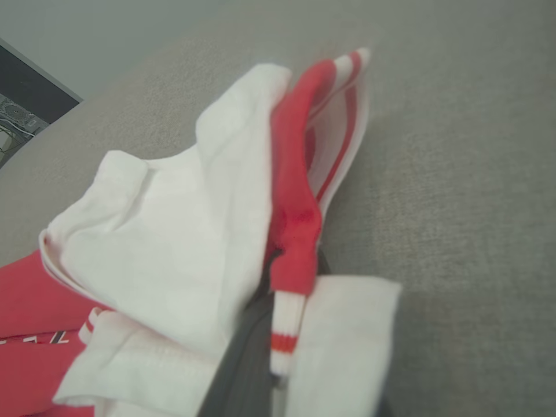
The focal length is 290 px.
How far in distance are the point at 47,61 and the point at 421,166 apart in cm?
82.2

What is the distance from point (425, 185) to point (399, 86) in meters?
0.05

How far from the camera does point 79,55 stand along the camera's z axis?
0.61 metres

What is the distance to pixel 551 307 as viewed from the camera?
67 mm

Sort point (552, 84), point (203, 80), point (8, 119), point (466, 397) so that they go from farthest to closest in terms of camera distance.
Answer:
point (8, 119)
point (203, 80)
point (552, 84)
point (466, 397)

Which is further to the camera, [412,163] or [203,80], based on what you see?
[203,80]

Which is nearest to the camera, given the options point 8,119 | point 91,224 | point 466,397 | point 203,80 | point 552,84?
point 466,397

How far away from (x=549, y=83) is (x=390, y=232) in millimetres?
76

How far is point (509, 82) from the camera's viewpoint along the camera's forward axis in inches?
3.84

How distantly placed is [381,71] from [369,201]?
0.224ft

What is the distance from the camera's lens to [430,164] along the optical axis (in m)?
0.10

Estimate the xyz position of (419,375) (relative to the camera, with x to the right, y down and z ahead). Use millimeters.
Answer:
(38, 46, 75)

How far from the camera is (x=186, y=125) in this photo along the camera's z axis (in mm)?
195

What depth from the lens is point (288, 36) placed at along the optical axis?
0.614ft

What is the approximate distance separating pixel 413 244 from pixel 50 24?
0.77 meters

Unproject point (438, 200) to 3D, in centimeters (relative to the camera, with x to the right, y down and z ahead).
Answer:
(5.3, -0.3, 9.1)

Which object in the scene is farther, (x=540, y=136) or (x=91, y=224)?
(x=91, y=224)

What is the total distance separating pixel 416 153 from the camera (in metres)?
0.10

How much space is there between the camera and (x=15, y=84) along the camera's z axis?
3.149ft

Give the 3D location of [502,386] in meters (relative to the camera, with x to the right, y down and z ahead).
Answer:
(0.055, 0.044, 0.066)

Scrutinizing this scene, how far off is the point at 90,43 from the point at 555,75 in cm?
76.2

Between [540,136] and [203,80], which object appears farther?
[203,80]

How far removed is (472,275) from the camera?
0.257 feet
